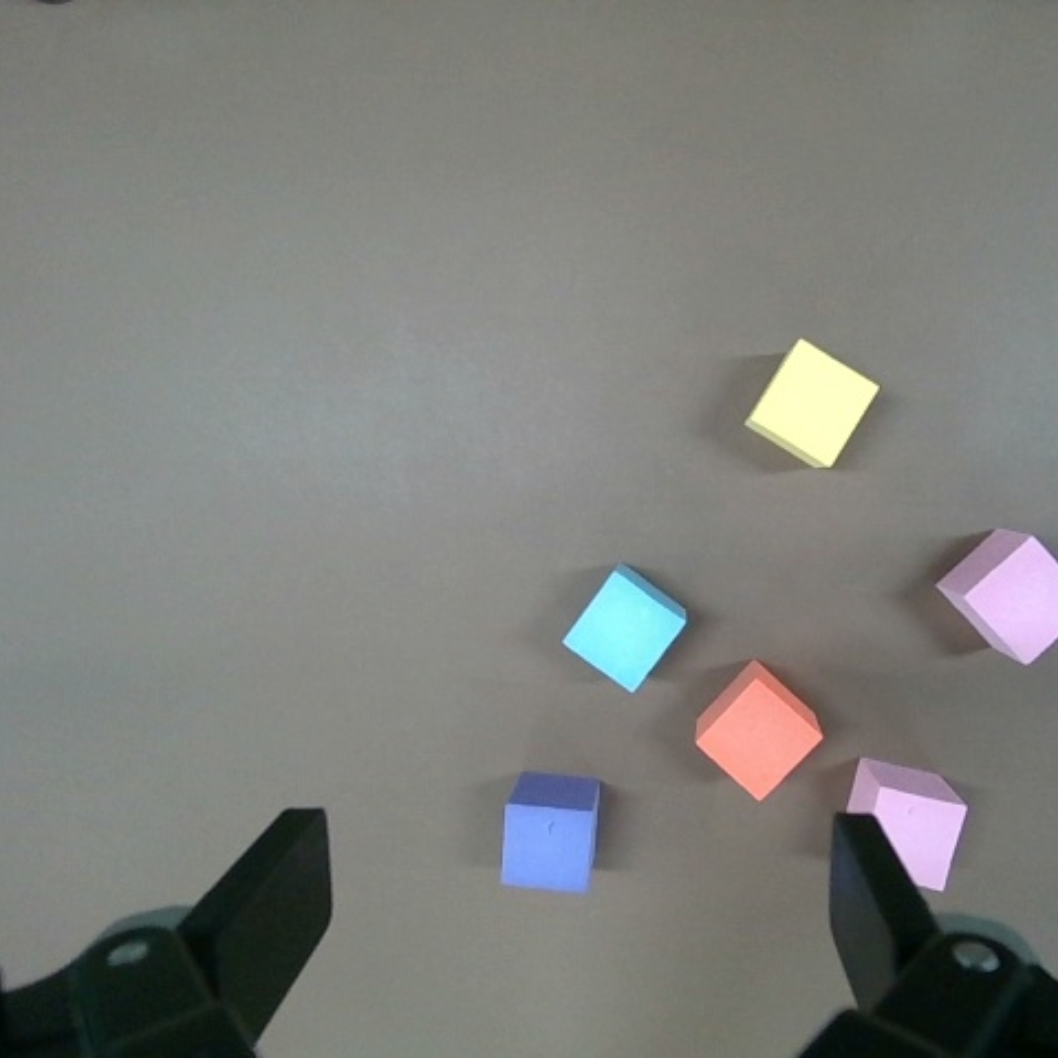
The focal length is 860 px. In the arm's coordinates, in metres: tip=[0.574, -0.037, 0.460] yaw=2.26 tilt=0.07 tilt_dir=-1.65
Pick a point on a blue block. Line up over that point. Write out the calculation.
Blue block: pixel (629, 627)
Going straight down, the gripper lands at: (650, 607)
Offset right in the picture ≈ -0.014 m
Offset up in the picture ≈ -0.012 m
Picture right, in the arm's axes = (cos(yaw), sin(yaw)) = (cos(2.26), sin(2.26)) = (-0.636, 0.772)
Picture up, in the arm's axes = (-sin(yaw), cos(yaw)) = (-0.772, -0.636)
Move = offset right · picture right + offset up · picture up = -0.014 · (-0.636, 0.772) + (-0.012) · (-0.772, -0.636) = (0.018, -0.003) m
Goal = tip + move = (0.574, -0.037) + (0.018, -0.003) = (0.592, -0.040) m
Distance to move = √(0.018² + (-0.003)²) = 0.018 m
Already lined up (within 0.02 m)? 0.018 < 0.02, so yes
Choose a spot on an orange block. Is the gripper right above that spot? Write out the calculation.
Orange block: pixel (754, 732)
Going straight down, the gripper lands at: (650, 607)
Offset right in the picture ≈ 0.069 m
Offset up in the picture ≈ -0.085 m
Picture right, in the arm's axes = (cos(yaw), sin(yaw)) = (cos(2.26), sin(2.26)) = (-0.636, 0.772)
Picture up, in the arm's axes = (-sin(yaw), cos(yaw)) = (-0.772, -0.636)
Move = offset right · picture right + offset up · picture up = 0.069 · (-0.636, 0.772) + (-0.085) · (-0.772, -0.636) = (0.022, 0.107) m
Goal = tip + move = (0.574, -0.037) + (0.022, 0.107) = (0.596, 0.070) m
Distance to move = √(0.022² + 0.107²) = 0.109 m
Lined up (within 0.02 m)? 0.109 ≥ 0.02, so no
